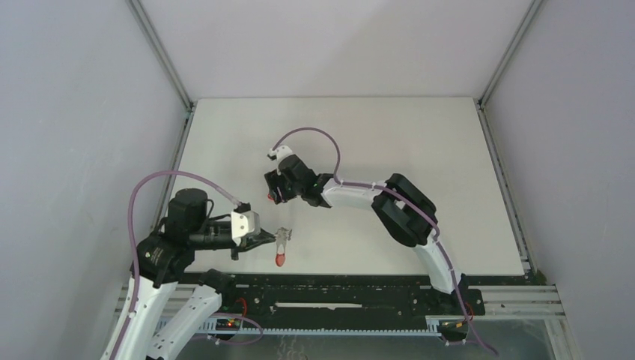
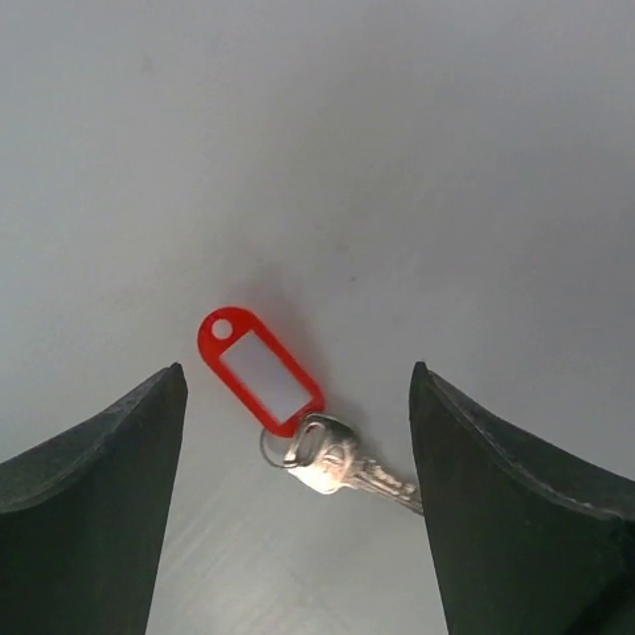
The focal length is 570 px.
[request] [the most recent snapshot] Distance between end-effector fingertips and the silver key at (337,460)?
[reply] 4.3 centimeters
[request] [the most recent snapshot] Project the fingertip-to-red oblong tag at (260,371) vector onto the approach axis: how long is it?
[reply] 2.1 centimeters
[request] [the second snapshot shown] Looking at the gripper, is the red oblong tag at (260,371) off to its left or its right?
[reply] left
